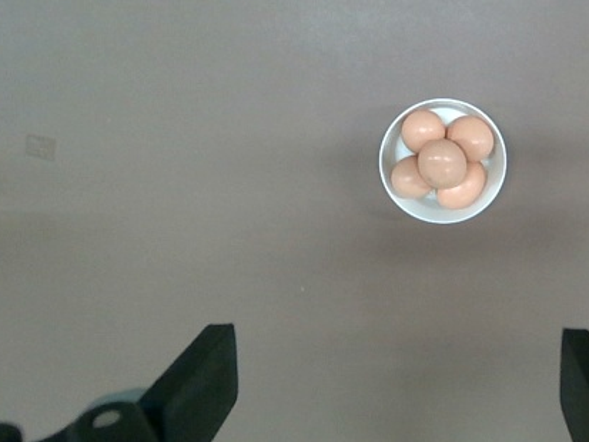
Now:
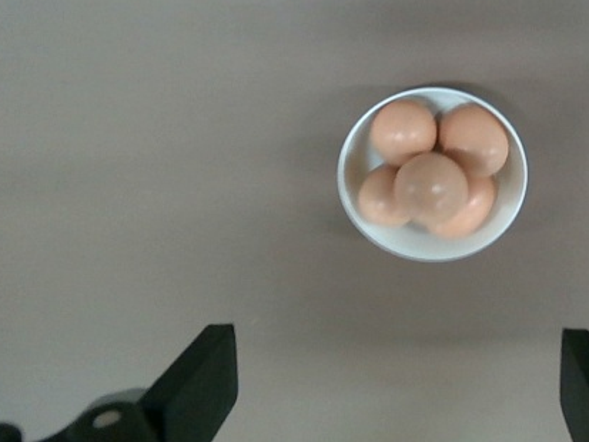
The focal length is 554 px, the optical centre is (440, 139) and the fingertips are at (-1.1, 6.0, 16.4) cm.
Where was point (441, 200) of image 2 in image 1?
[449, 167]
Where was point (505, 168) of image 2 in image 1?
[492, 157]
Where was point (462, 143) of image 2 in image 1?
[463, 135]
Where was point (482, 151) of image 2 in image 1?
[476, 141]
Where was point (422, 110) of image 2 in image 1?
[436, 118]
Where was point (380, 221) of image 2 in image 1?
[405, 193]
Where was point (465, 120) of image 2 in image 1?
[465, 123]
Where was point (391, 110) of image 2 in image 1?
[416, 115]
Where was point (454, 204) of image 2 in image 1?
[457, 175]
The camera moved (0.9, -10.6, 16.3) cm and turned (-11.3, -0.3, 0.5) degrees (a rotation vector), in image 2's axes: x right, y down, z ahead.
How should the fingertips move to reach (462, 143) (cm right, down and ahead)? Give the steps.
In image 1: (463, 135)
Lens distortion: small
Without the rotation = (463, 135) rotated by (11.3, 0.3, -0.5) degrees = (466, 24)
Shift in y = 24 - 143 = -119 px
Pixels from centre = 24 - 139 = -115 px
Depth = (focal length × move down - pixels from centre × move ahead) / shift = (554 × (-10.6) - (-115) × 16.3) / (-119) = (-5872.4 - (-1874.5)) / (-119) = -3997.9 / (-119) = 33.6 cm
Right of the camera = (x - centre x) × depth / focal length = (462 - 440) × 33.6 / 554 = 1.3 cm
Down from the camera = (y - centre y) × depth / focal length = (143 - 139) × 33.6 / 554 = 0.2 cm
From the fingertips = (right, down, depth) - fingertips = (1.3, 0.2, 33.6) - (-1.1, 6.0, 16.4) = (2.4, -5.8, 17.2) cm
If I closed now, would that point be between the fingertips? no
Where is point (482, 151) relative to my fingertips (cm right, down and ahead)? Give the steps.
In image 1: (476, 141)
Lens distortion: small
Without the rotation = (476, 141) rotated by (11.3, 0.3, -0.5) degrees = (479, 30)
Shift in y = 30 - 151 = -121 px
Pixels from centre = 30 - 139 = -109 px
Depth = (focal length × move down - pixels from centre × move ahead) / shift = (554 × (-10.6) - (-109) × 16.3) / (-121) = (-5872.4 - (-1776.7)) / (-121) = -4095.7 / (-121) = 33.8 cm
Right of the camera = (x - centre x) × depth / focal length = (482 - 440) × 33.8 / 554 = 2.6 cm
Down from the camera = (y - centre y) × depth / focal length = (151 - 139) × 33.8 / 554 = 0.7 cm
From the fingertips = (right, down, depth) - fingertips = (2.6, 0.7, 33.8) - (-1.1, 6.0, 16.4) = (3.7, -5.3, 17.4) cm
If I closed now, would that point be between the fingertips? no
